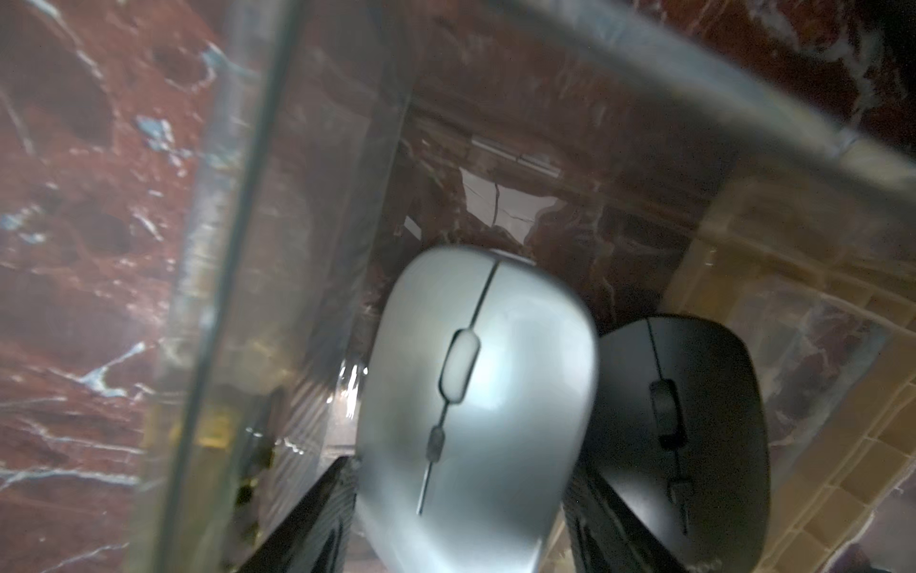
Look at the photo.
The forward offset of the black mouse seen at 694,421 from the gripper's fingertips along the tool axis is 0.6cm.
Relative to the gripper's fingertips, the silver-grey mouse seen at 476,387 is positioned 0.4cm right, 3.3cm up and 0.4cm back.
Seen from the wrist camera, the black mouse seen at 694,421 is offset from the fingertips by 7.1cm right.
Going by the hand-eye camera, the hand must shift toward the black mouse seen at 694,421 up.
